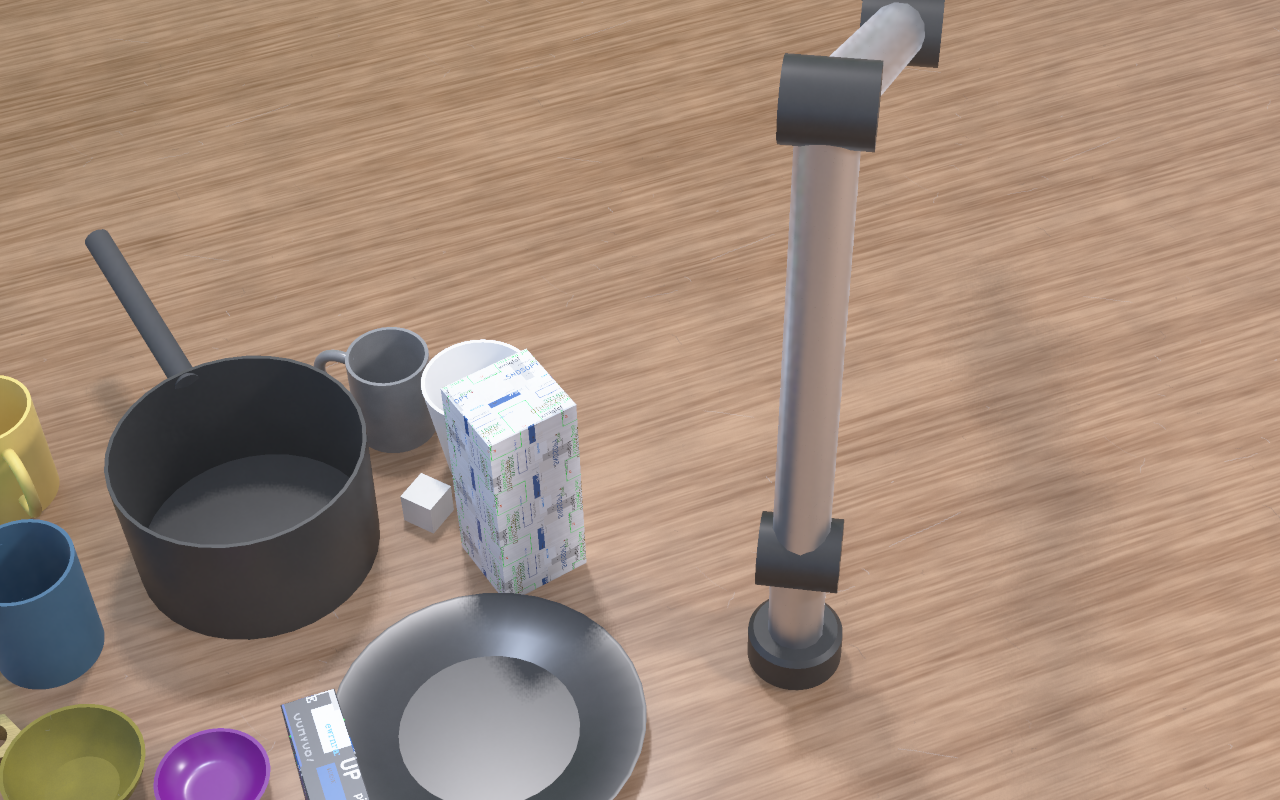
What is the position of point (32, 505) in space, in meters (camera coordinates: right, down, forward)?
(-0.481, 0.084, 1.558)

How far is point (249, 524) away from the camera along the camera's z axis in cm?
160.0

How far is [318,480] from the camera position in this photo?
5.354ft

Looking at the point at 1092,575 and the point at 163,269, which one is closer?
the point at 1092,575

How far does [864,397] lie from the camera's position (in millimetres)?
1690

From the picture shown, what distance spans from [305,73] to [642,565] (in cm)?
74.3

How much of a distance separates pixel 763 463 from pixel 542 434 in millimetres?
269

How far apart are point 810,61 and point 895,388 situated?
0.580 metres

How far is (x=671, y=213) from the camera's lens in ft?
6.111

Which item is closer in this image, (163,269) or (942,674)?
(942,674)

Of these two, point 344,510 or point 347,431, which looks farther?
point 347,431

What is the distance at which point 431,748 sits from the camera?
1.446 metres

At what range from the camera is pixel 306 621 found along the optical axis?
1.528 meters

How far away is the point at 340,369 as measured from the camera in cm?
172.7

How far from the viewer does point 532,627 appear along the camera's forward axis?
151.1 cm

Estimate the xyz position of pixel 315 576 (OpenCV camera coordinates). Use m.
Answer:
(-0.247, 0.135, 1.500)

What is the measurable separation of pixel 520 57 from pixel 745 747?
0.875m
